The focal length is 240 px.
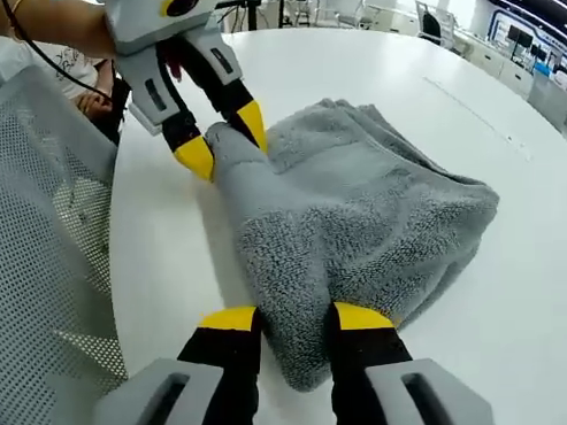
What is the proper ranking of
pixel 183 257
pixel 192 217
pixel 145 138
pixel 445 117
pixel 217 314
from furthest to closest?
pixel 445 117 → pixel 145 138 → pixel 192 217 → pixel 183 257 → pixel 217 314

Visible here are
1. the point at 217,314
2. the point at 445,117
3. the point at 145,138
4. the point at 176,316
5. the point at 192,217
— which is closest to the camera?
the point at 217,314

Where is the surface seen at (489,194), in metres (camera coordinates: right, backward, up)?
(0.123, -0.106, 0.008)

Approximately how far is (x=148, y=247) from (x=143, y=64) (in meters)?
0.136

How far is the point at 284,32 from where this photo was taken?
0.567 meters

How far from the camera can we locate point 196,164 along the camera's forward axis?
0.162 meters

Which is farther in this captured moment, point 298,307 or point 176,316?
point 176,316

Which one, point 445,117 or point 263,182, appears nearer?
point 263,182

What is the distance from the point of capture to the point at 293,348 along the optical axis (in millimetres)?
99

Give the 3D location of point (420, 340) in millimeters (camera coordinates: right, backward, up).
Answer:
(89, -125, -86)

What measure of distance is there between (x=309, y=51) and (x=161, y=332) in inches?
21.63

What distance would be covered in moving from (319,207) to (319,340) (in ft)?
0.246

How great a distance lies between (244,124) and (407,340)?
0.197 m

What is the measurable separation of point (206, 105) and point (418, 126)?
0.926 feet

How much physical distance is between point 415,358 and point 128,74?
10.65 inches

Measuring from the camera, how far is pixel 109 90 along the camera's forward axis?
53.9cm

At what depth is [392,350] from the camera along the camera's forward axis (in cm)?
6.8

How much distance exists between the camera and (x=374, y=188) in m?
0.152

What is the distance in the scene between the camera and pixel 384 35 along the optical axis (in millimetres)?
672

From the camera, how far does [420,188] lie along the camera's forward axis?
137 millimetres

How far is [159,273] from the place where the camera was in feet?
0.502

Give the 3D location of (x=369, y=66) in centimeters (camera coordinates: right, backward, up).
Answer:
(17.3, -40.0, 29.3)

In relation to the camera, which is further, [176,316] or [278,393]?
[176,316]
